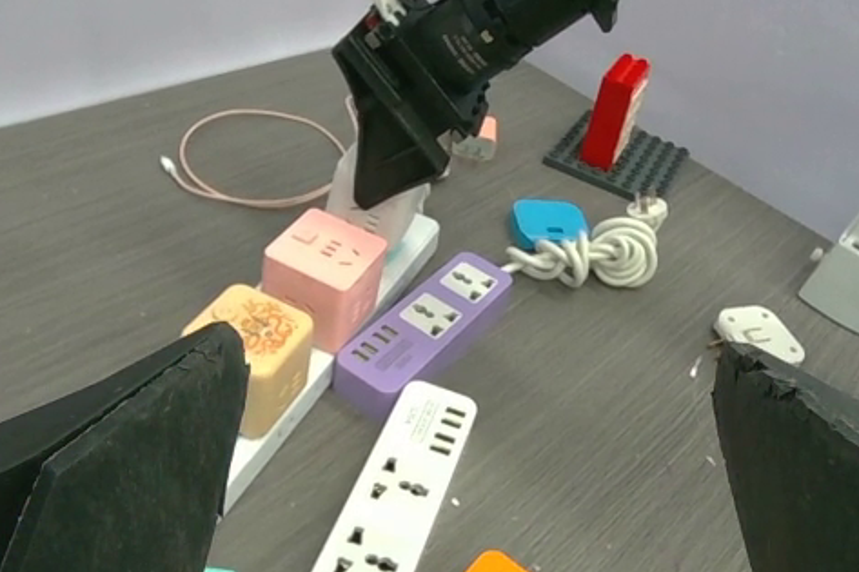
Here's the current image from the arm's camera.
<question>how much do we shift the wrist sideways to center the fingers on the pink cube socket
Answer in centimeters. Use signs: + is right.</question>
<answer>-10.2</answer>
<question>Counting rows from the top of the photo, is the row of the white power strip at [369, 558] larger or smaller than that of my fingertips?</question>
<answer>larger</answer>
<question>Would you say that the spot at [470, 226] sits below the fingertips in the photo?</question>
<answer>no</answer>
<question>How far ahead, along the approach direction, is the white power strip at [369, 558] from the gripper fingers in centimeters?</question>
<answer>6.2</answer>
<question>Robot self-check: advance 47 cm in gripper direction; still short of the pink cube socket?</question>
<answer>no</answer>
